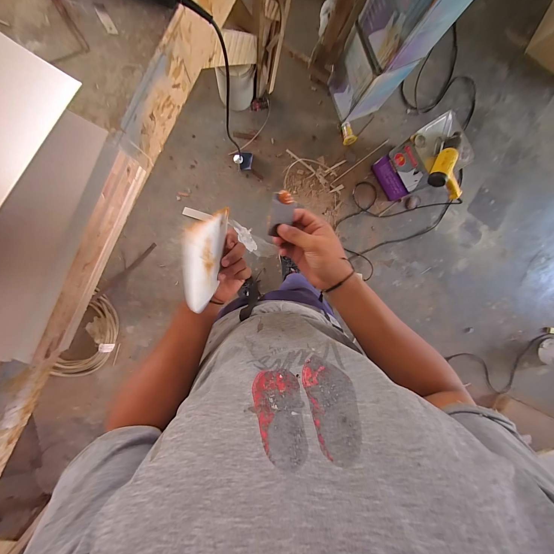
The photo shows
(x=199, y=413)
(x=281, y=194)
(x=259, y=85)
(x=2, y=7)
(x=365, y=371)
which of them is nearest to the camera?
(x=199, y=413)

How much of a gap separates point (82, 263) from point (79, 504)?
1.120 ft

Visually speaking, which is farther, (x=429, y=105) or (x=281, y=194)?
(x=429, y=105)

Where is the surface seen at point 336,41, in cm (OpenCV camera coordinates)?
(26.6, -106.2, 109.3)

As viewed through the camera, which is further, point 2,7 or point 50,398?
point 50,398

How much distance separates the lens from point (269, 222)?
1.098 feet

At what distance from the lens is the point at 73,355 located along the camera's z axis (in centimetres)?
122.8

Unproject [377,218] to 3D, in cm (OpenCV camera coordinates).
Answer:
(54.0, -31.9, 132.5)

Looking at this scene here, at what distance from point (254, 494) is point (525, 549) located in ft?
0.536

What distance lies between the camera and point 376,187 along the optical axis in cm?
137.6

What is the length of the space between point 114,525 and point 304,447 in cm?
13.7

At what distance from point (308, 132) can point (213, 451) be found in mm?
1485

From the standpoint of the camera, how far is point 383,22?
2.931ft

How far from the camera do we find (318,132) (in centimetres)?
132.5

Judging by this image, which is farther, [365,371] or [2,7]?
[2,7]

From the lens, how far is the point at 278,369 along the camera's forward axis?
29.3 cm

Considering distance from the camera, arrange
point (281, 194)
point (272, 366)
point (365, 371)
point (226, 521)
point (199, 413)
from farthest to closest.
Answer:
point (281, 194)
point (272, 366)
point (365, 371)
point (199, 413)
point (226, 521)

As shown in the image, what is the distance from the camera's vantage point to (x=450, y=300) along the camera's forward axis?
148.2 centimetres

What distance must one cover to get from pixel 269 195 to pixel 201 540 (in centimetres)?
137.8

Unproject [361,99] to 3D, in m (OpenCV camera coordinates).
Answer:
(0.401, -0.840, 1.155)

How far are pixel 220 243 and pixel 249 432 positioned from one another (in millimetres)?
250

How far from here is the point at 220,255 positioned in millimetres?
372

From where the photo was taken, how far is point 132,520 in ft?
0.534
